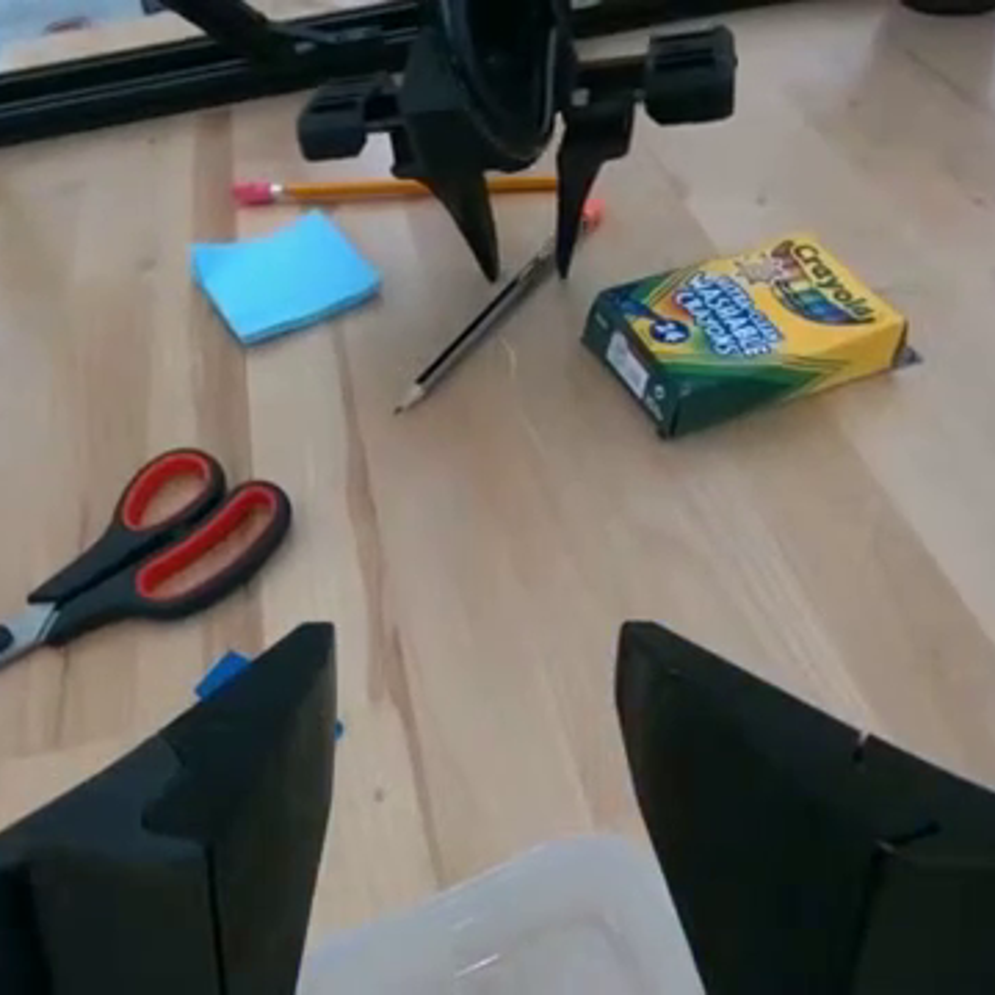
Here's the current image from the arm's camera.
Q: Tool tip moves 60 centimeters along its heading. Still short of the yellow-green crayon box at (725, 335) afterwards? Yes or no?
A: no
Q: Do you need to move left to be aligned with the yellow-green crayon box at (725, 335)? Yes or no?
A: no
